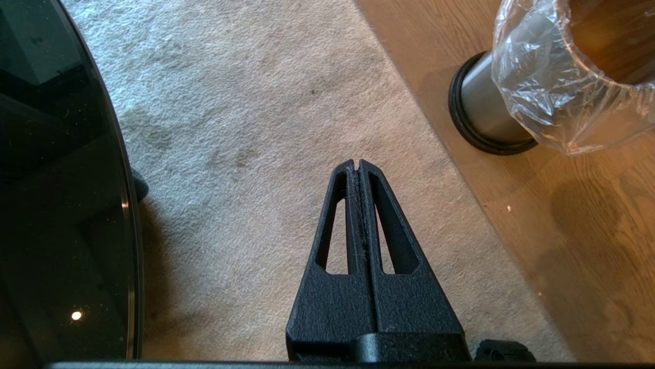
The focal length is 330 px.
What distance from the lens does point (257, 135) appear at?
0.70 m

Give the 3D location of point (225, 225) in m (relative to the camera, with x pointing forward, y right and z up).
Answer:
(0.675, -0.210, -0.069)

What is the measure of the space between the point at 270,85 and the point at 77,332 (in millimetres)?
591

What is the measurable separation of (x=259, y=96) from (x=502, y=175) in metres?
0.55

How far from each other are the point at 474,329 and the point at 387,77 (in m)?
0.55

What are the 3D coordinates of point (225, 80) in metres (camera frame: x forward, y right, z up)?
(0.717, -0.226, 0.240)

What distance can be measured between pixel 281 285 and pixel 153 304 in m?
0.25

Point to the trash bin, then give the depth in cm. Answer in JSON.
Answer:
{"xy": [491, 109], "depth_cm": 63.3}

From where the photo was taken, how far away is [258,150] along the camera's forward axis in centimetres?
69.8

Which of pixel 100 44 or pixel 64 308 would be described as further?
pixel 100 44

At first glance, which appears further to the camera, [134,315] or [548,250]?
[548,250]

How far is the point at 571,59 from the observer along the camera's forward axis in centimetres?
40.5

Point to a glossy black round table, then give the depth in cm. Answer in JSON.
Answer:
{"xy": [66, 195], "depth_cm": 23.9}

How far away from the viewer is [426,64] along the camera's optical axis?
0.74 meters

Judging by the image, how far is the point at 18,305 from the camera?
229mm

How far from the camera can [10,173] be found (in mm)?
238

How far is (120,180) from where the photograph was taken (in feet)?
0.81

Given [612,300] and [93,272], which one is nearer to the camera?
[93,272]

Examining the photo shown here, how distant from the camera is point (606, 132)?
0.43m
